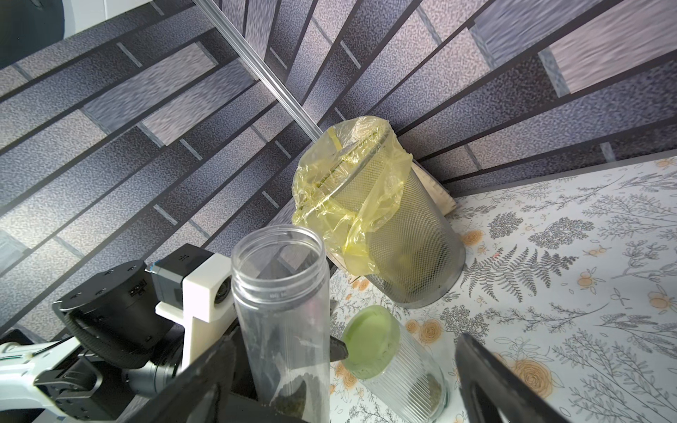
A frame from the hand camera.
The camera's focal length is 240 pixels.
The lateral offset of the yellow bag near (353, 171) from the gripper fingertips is 15 mm to the right.
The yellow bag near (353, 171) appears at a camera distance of 338 mm.
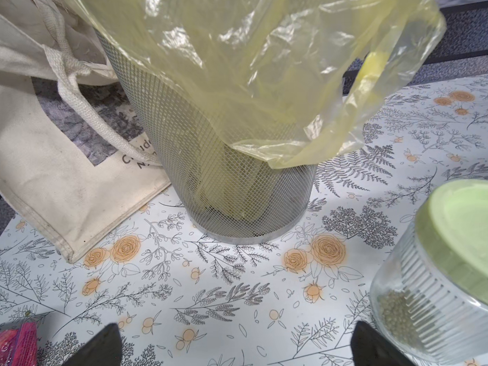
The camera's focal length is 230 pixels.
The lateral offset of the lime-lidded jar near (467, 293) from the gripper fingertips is 120 mm to the right.
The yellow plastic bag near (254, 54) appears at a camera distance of 107 mm.
